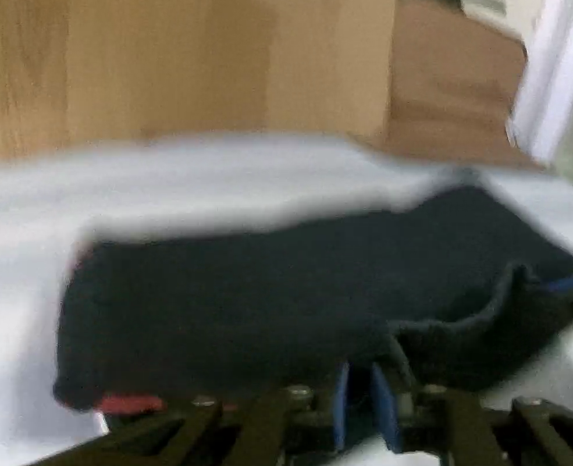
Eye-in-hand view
1. Is the wooden panel at (121, 14) more in the foreground than the spot at (100, 216)? Format: JSON
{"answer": false}
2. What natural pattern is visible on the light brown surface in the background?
Wood grain
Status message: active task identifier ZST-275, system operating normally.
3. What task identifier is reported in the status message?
ZST-275
4. how far the wooden panel at (121, 14) from the spot at (221, 138)
Give it in inches. Round it. Format: JSON
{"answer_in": 9}
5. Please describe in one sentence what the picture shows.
The picture shows a dark, folded piece of fabric on a pale surface, with wooden surfaces behind it and parts of a gripper at the bottom edge.
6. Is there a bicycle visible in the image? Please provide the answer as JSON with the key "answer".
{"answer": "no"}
